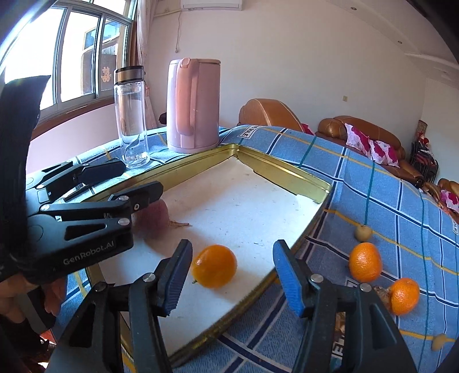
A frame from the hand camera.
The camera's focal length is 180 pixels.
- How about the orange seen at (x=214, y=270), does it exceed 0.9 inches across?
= Yep
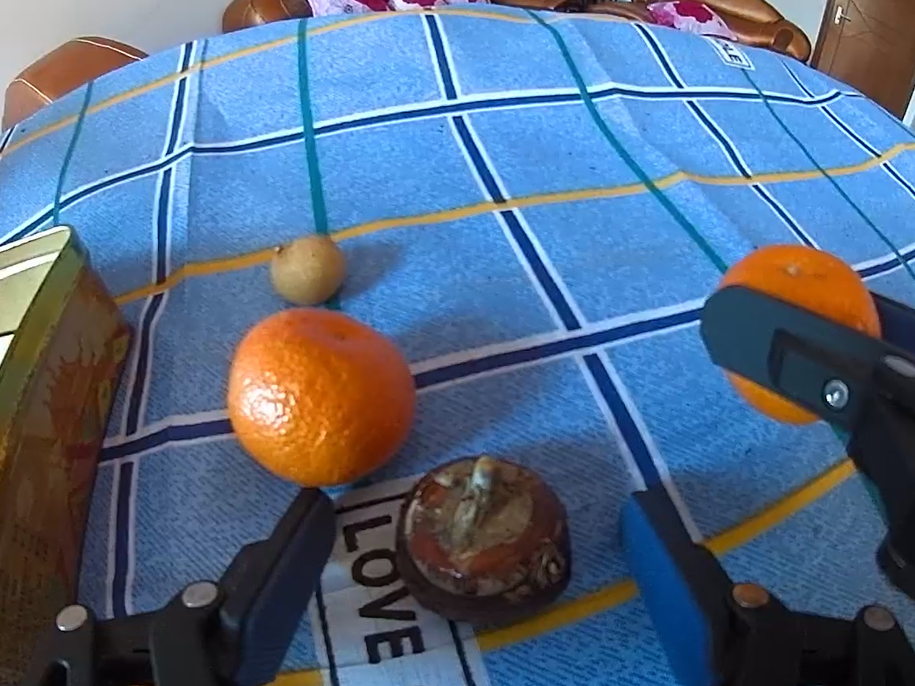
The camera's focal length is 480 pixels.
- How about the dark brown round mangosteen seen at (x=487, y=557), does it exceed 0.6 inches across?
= Yep
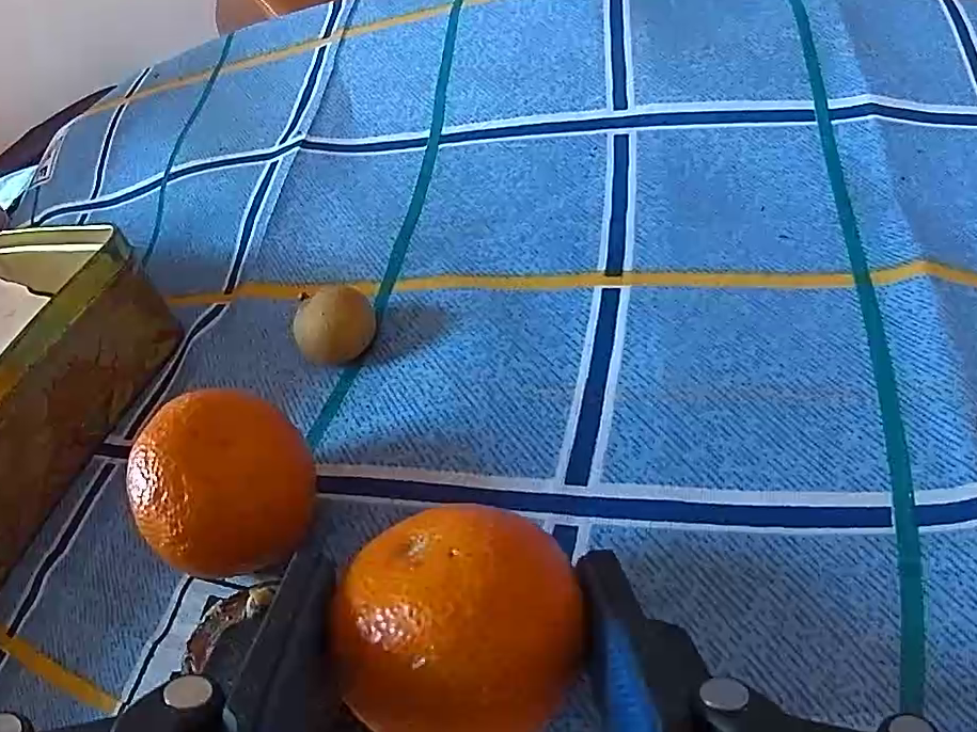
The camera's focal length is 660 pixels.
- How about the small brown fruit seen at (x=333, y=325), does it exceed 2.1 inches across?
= Nope
